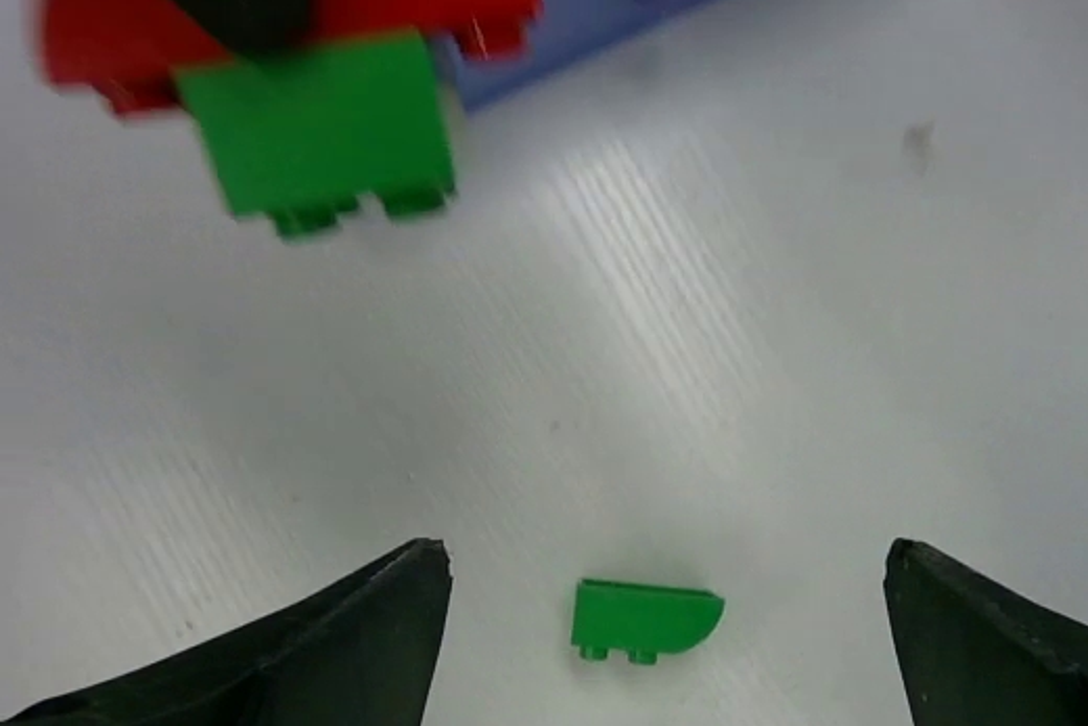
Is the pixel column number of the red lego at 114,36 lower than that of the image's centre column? yes
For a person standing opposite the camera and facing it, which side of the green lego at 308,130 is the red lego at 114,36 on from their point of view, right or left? right
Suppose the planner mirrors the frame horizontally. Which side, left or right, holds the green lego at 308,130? right
